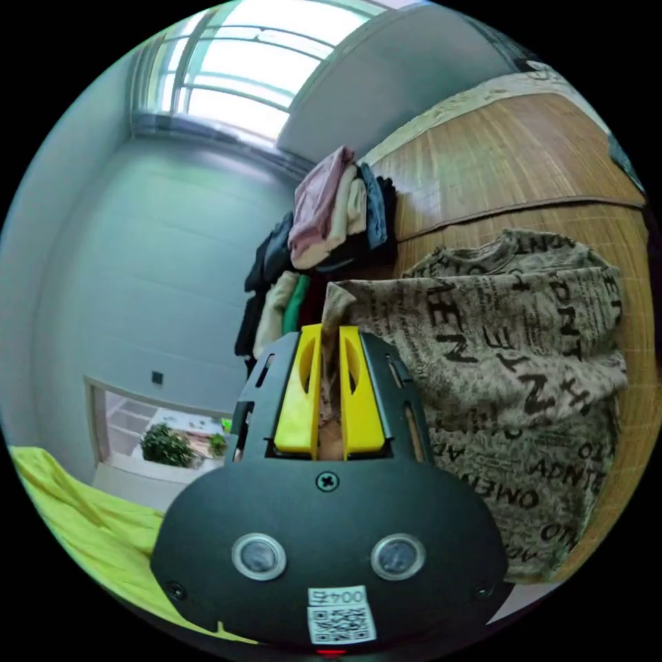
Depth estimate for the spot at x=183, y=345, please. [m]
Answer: 1.563 m
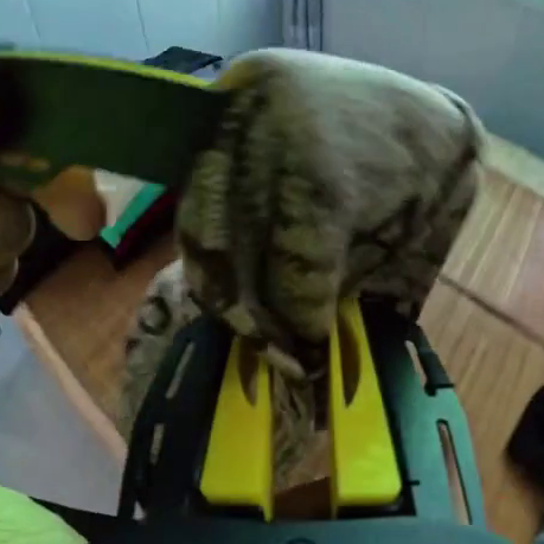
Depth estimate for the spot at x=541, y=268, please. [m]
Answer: 0.787 m
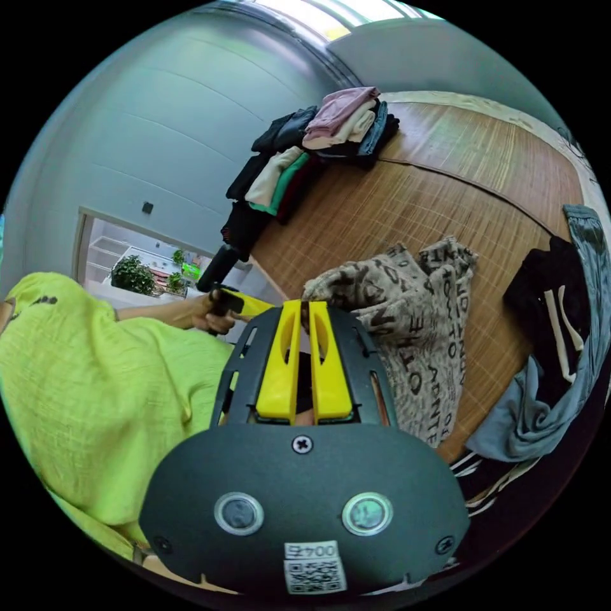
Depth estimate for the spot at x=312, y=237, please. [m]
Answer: 0.783 m
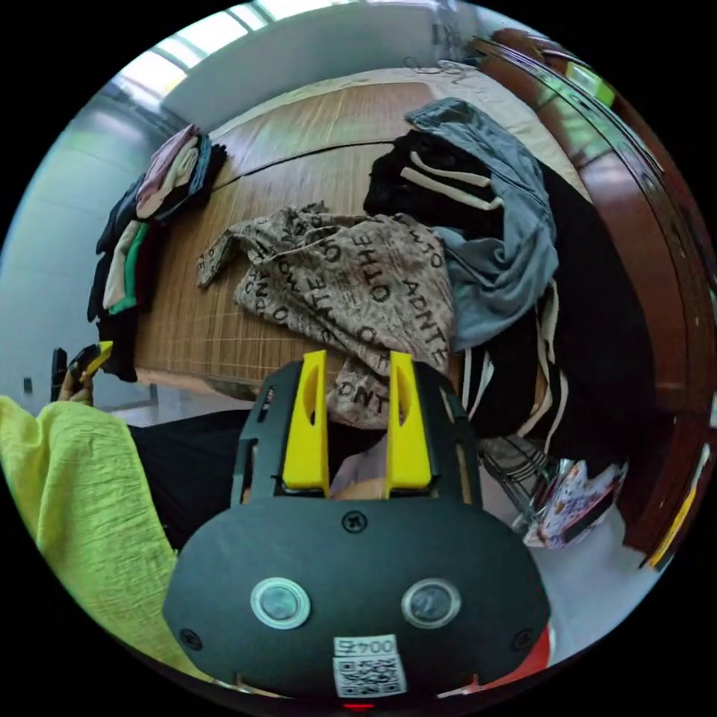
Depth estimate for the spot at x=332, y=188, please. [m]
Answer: 0.431 m
